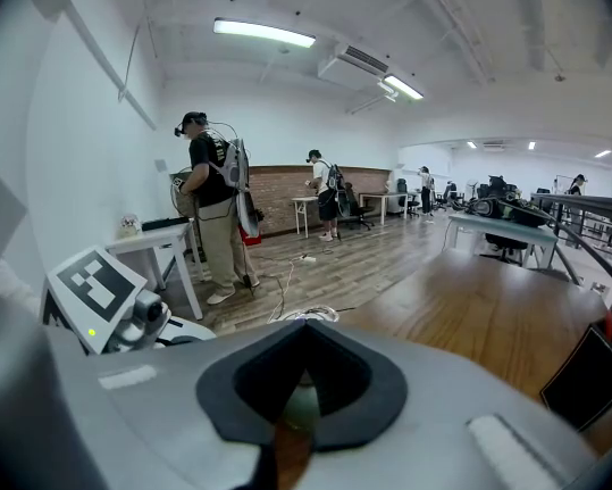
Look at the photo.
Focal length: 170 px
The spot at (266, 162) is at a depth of 3066 millimeters.
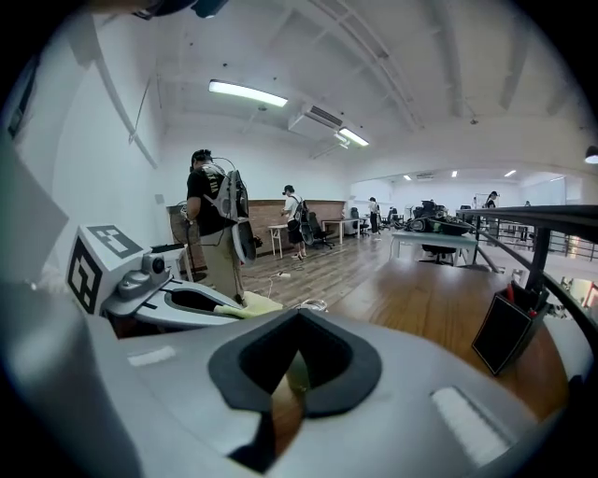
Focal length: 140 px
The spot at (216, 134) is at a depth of 2500 millimeters.
